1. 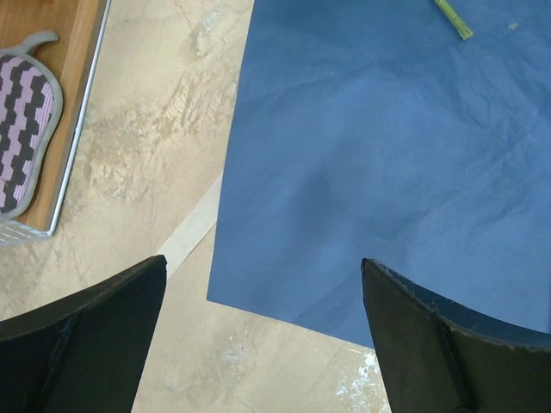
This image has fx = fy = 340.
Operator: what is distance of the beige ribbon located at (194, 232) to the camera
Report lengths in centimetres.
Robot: 31.0 cm
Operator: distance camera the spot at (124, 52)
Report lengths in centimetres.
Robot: 31.2 cm
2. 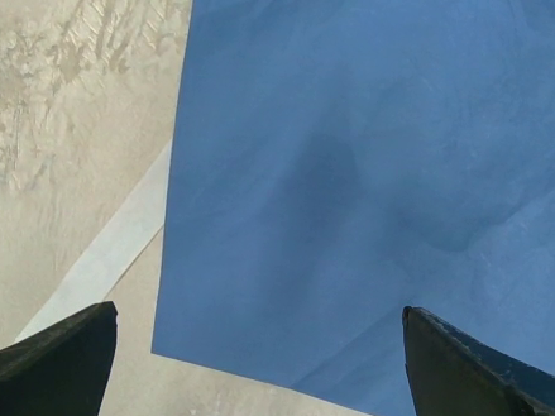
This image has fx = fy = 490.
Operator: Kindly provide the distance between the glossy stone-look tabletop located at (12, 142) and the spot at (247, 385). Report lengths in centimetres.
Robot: 18.7 cm
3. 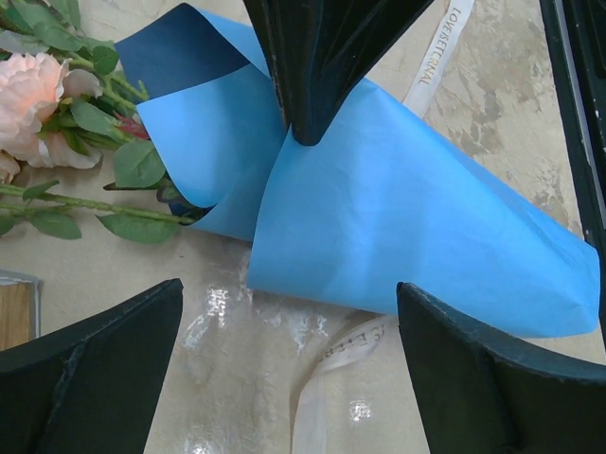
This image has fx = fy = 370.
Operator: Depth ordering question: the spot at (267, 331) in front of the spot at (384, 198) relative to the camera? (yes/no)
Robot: No
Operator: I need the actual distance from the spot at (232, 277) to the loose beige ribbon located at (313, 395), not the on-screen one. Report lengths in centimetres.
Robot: 10.5 cm
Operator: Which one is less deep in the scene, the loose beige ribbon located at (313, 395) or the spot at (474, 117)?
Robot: The loose beige ribbon located at (313, 395)
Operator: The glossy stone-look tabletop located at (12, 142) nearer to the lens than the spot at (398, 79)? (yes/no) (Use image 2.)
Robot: No
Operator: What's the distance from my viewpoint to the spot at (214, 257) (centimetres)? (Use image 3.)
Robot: 28.2 cm
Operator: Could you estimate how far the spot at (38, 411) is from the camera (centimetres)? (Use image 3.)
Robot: 6.8 cm
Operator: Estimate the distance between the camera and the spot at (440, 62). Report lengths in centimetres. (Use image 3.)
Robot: 37.1 cm
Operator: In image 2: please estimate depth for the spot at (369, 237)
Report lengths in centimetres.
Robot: 24.7 cm
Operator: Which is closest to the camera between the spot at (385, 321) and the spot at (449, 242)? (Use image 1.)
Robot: The spot at (385, 321)
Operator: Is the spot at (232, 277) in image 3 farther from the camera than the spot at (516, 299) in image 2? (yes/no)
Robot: Yes
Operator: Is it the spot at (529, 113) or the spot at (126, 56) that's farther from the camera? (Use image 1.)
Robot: The spot at (126, 56)
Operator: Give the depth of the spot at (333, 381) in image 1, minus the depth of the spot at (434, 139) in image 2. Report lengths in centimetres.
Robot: 5.7 cm
